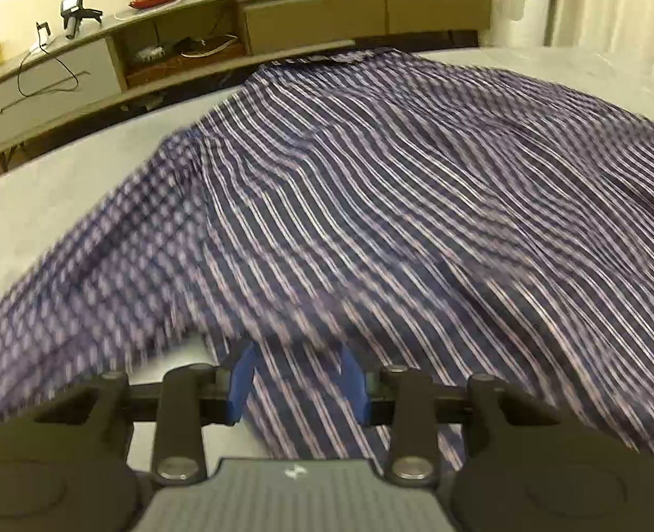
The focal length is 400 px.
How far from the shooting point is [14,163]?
4.229 ft

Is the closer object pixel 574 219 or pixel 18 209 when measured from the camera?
pixel 574 219

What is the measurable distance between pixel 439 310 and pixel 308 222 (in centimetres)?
10.6

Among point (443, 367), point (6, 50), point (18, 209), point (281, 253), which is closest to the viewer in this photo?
point (443, 367)

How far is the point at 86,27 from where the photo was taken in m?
1.114

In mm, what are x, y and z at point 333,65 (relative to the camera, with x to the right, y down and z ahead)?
(10, -238, 431)

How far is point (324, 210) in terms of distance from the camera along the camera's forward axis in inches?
10.83

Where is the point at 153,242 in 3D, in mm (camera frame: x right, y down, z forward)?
(-122, -17, 263)

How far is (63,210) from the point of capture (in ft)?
1.052

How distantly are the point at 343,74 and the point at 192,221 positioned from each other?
261 millimetres

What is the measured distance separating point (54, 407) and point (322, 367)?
14.3cm

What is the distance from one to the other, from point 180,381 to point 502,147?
13.09 inches

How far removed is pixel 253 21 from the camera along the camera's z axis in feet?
4.003

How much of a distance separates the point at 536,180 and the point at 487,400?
273 mm

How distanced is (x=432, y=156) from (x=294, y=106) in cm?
14.6

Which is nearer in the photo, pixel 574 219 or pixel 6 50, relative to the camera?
pixel 574 219

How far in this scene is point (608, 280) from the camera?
0.730 ft

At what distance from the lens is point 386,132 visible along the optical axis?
0.332 m

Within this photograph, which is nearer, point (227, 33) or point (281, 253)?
point (281, 253)

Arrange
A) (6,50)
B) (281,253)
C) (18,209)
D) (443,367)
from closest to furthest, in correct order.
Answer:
1. (443,367)
2. (281,253)
3. (18,209)
4. (6,50)

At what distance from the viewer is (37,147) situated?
1313 millimetres

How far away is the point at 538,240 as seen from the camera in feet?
0.824

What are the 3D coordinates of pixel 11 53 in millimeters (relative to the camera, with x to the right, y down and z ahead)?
(-1335, -911, 1104)
